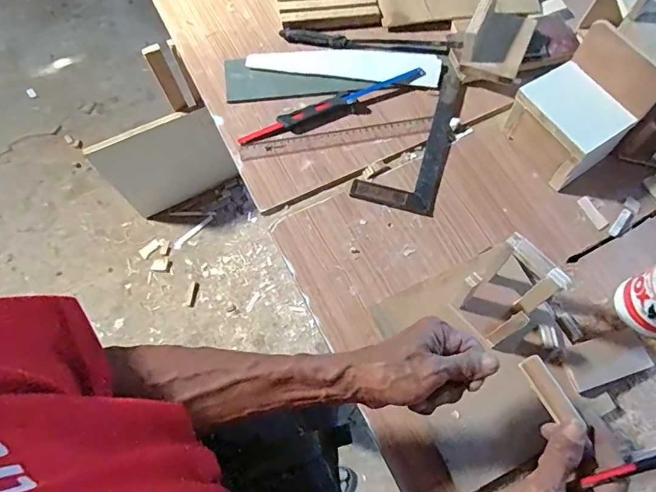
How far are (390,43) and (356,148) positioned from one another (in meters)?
0.213

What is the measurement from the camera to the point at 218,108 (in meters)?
0.716

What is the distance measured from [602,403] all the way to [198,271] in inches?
46.31

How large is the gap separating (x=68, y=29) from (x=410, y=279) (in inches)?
75.61

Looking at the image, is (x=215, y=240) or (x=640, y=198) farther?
(x=215, y=240)

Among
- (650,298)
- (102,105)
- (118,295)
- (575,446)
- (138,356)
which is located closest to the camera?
(575,446)

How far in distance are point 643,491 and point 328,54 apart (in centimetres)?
73.7

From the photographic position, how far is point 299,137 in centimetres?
69.2

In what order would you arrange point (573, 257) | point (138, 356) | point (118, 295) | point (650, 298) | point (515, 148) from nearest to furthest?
point (138, 356) → point (650, 298) → point (573, 257) → point (515, 148) → point (118, 295)

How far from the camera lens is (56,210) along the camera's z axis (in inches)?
61.70

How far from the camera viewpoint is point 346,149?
26.75 inches

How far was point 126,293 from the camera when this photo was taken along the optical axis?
141.3 centimetres

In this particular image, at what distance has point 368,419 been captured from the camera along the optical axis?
0.534 meters

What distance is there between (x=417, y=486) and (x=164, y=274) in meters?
1.130

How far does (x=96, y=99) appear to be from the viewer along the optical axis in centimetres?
176.4

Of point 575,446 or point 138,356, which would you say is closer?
point 575,446

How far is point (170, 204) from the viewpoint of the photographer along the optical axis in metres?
1.531

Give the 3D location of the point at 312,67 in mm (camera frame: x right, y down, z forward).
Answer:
(-23, -289, 738)

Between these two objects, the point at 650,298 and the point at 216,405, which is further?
the point at 650,298

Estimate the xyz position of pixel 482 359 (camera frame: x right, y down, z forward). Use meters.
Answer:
(0.128, 0.094, 0.363)

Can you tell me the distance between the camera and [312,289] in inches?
23.54

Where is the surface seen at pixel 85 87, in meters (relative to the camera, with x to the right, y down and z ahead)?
(-0.913, -0.601, 1.803)

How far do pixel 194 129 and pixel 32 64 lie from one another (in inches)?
32.36
